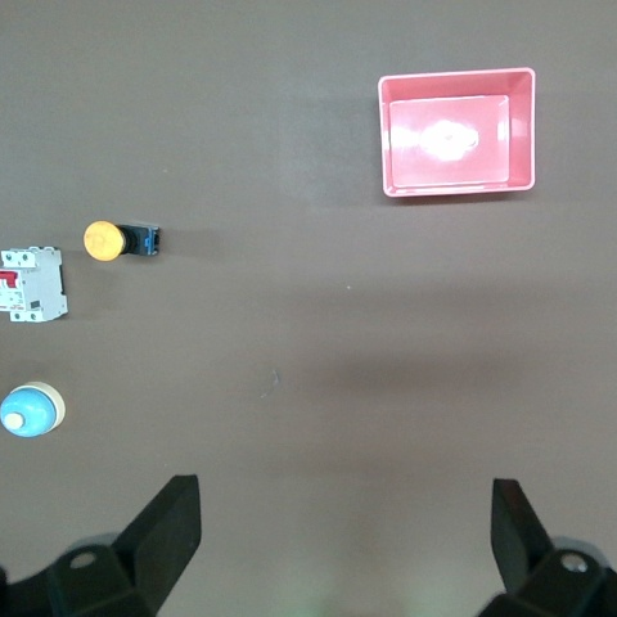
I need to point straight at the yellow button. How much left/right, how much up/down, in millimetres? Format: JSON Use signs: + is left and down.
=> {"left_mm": 259, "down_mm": -90}
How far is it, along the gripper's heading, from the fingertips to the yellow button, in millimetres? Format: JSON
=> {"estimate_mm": 334}
